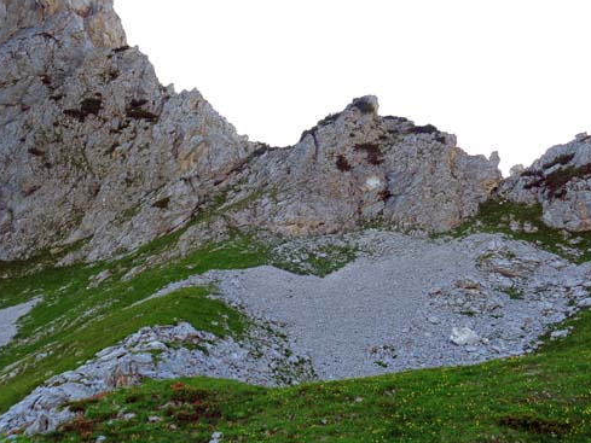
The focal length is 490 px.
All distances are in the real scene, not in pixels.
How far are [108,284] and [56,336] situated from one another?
60.4 feet

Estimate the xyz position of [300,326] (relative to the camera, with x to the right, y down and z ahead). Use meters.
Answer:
(0.48, 11.01, 50.68)

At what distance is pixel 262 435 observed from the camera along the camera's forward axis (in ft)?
73.5

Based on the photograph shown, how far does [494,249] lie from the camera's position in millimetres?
64778

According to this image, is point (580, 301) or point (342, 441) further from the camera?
point (580, 301)

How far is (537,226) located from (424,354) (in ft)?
127

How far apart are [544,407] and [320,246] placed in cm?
5409

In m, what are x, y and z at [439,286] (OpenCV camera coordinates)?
(16.52, 7.62, 56.76)

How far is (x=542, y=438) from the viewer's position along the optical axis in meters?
19.9

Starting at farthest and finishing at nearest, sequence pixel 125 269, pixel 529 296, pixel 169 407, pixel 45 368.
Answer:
pixel 125 269 → pixel 529 296 → pixel 45 368 → pixel 169 407

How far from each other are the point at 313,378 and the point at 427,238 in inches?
1619

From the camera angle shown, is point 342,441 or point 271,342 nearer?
point 342,441

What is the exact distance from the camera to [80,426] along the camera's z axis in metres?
23.1

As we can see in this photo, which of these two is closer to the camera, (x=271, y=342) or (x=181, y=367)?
(x=181, y=367)

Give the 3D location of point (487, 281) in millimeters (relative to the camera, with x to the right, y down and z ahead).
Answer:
(22222, 7115, 57268)

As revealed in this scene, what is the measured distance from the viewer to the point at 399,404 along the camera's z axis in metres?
24.7

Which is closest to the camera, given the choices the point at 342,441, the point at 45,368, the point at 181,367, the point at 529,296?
the point at 342,441

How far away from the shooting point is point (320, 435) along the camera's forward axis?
22.0 meters

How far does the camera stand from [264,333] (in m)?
47.2

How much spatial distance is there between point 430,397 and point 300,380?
1761cm

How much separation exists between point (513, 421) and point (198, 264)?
51.9 m

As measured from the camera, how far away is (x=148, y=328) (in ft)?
134

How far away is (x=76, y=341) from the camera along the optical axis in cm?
4732
